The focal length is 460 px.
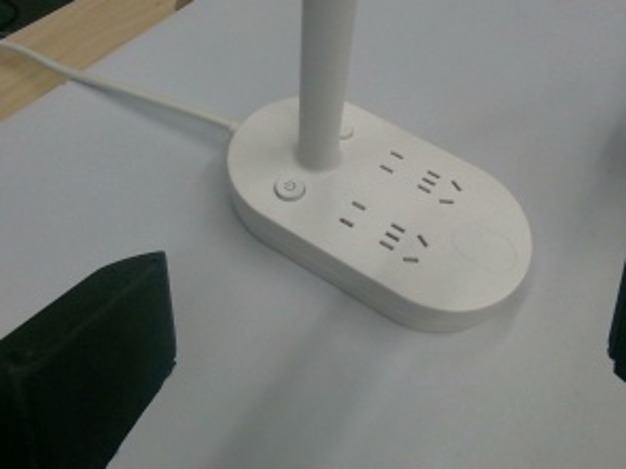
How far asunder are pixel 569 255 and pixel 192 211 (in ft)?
0.754

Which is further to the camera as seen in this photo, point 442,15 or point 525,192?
point 442,15

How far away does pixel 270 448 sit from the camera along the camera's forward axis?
8.40 inches

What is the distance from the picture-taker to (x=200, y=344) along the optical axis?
23.7 centimetres

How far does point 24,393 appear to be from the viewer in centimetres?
5.7

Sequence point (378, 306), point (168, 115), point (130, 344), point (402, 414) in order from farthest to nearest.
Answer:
point (168, 115) → point (378, 306) → point (402, 414) → point (130, 344)

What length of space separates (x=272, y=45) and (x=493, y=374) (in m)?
0.279

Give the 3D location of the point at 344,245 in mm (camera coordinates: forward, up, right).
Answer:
(234, -5, 17)

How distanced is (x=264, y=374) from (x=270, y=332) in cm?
2.2

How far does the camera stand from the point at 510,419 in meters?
0.222

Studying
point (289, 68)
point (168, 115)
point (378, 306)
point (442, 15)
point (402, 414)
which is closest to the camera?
point (402, 414)

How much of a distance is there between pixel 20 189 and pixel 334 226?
188 millimetres

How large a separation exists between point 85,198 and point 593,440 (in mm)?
305

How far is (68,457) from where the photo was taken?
64 millimetres

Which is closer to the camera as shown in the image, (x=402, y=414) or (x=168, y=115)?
(x=402, y=414)

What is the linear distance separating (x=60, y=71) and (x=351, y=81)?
20.1cm

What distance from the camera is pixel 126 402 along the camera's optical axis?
75 mm

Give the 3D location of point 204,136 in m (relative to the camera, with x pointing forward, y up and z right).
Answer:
(0.306, 0.063, -0.070)

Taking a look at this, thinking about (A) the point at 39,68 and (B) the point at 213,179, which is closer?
(B) the point at 213,179

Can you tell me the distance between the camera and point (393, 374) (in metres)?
0.232

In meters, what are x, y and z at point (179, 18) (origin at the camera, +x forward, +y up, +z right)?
(0.368, 0.169, -0.103)

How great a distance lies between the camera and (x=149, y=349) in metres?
0.081

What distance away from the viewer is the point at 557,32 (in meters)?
0.382
